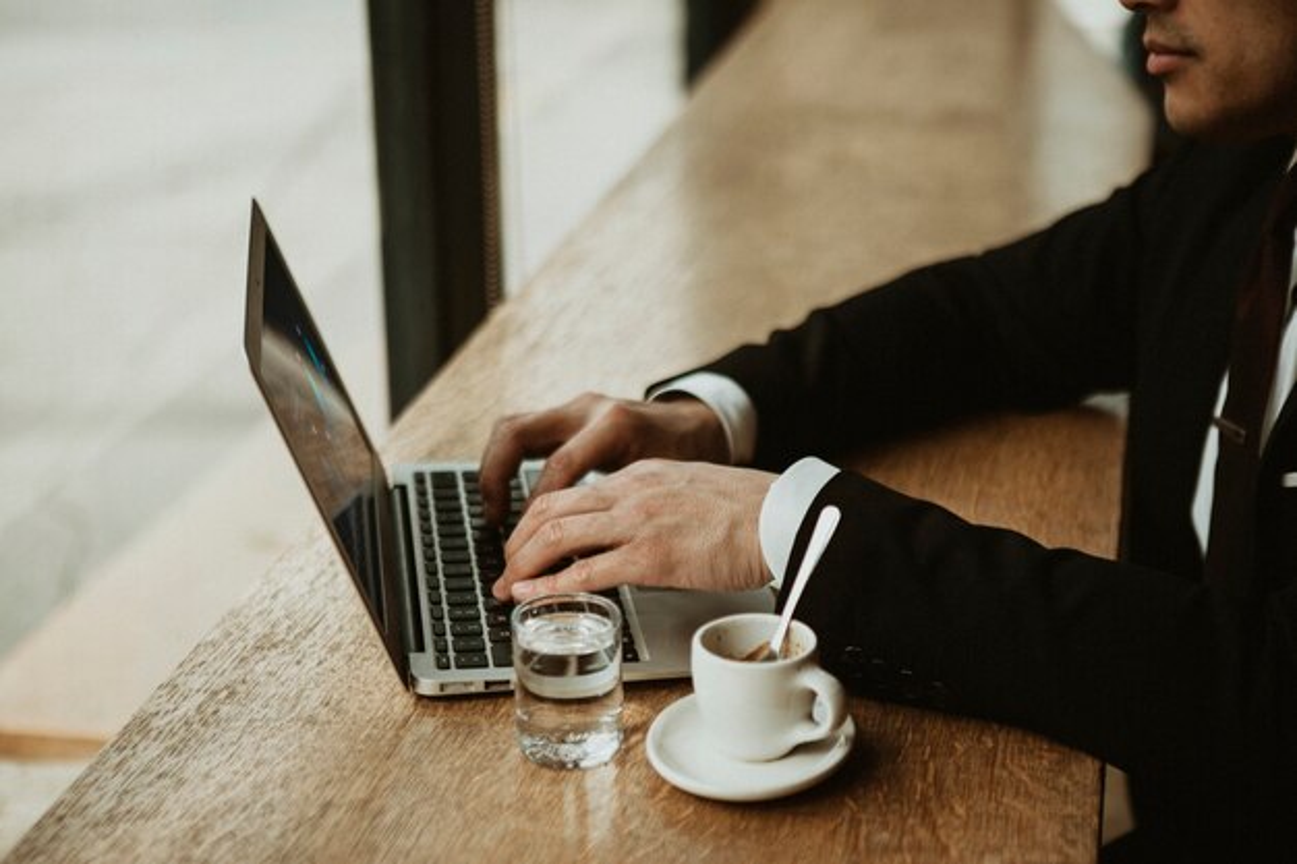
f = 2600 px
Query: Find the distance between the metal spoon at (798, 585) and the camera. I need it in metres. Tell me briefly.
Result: Roughly 1.44 metres from the viewpoint.
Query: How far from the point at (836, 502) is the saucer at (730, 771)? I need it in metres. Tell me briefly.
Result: ~0.19 metres
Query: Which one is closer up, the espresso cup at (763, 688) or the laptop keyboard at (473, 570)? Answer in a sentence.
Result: The espresso cup sits closer.
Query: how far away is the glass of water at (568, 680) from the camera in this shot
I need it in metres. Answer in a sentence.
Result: That's 1.38 metres.
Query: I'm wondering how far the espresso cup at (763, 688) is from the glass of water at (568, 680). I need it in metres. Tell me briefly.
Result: Estimated: 0.11 metres.
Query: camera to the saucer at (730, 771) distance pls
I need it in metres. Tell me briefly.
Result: 1.36 metres from the camera.
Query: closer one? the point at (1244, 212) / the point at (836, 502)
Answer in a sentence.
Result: The point at (836, 502) is closer to the camera.
